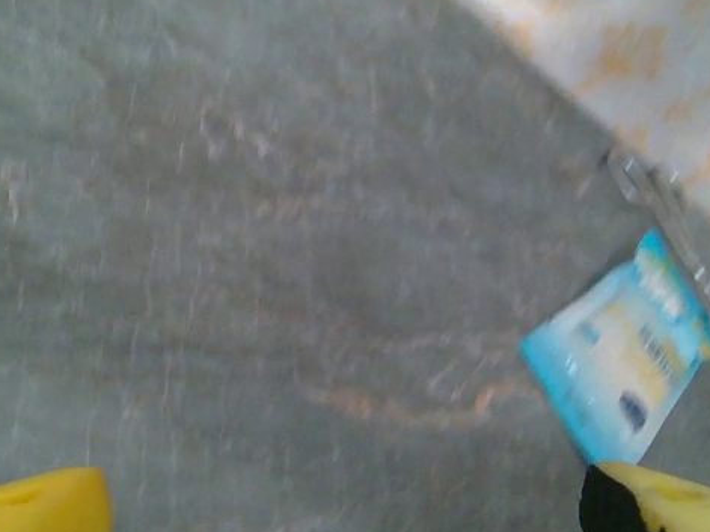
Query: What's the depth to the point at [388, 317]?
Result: 28.0cm
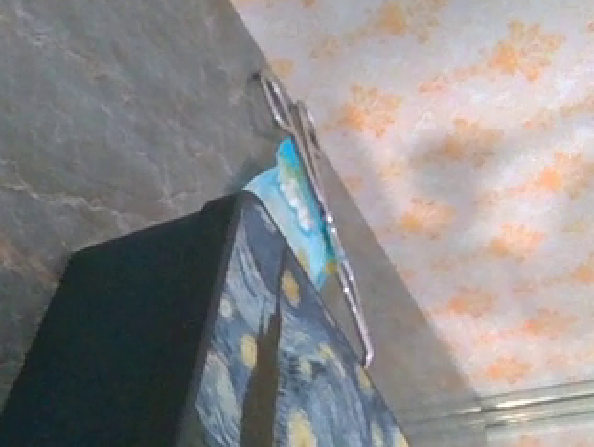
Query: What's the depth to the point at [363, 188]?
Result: 71.4cm
